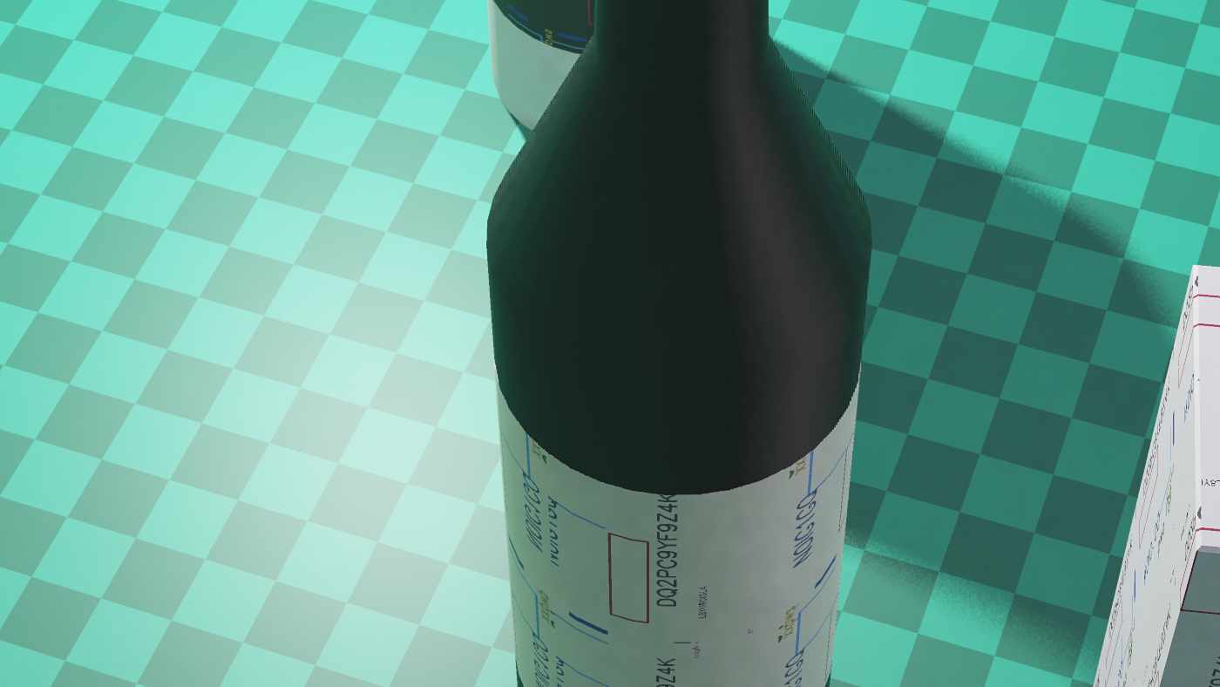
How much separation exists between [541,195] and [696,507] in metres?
0.074

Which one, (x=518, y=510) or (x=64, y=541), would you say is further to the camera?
(x=64, y=541)

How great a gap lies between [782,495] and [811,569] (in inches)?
1.51

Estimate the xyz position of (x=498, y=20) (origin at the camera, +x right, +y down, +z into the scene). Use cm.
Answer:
(-3.3, -9.4, 79.1)

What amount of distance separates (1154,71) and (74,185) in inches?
12.77

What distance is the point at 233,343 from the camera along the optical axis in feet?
2.493

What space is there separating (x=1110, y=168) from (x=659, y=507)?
30.1 cm

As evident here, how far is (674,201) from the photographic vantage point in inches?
19.49

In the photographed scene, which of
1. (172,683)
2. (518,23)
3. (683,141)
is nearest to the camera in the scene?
(683,141)

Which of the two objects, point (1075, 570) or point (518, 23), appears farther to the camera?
point (518, 23)

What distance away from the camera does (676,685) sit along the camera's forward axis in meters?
0.595

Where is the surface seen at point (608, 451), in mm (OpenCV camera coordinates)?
(0, 21, 534)

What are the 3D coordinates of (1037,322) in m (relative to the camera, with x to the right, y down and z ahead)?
(0.119, -0.006, 0.761)

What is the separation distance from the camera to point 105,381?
2.467 ft

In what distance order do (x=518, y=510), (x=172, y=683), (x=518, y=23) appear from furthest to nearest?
(x=518, y=23) > (x=172, y=683) > (x=518, y=510)

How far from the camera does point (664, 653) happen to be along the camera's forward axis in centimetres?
58.5

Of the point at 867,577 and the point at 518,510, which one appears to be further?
the point at 867,577

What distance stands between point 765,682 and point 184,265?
0.253m

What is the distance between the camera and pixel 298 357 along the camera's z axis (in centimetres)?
75.6

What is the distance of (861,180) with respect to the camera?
31.33 inches

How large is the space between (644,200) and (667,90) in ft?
0.075

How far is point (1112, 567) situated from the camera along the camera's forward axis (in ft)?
2.326

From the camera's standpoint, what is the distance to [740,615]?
22.74 inches
